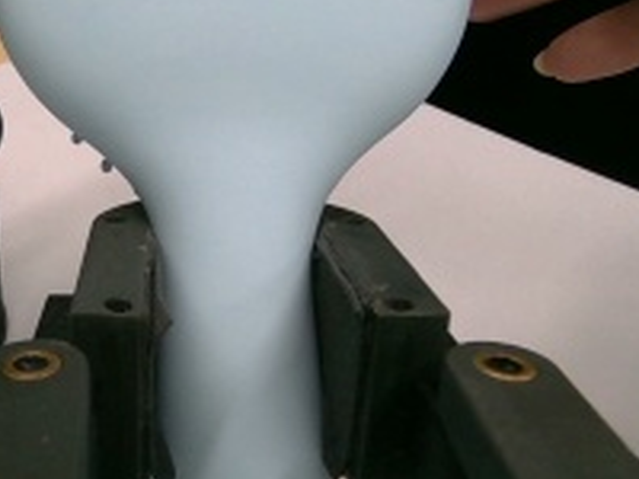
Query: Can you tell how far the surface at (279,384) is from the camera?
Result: 9.1 centimetres.
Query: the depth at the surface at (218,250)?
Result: 9.2 centimetres.
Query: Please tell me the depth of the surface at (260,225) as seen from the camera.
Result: 9.3 centimetres.
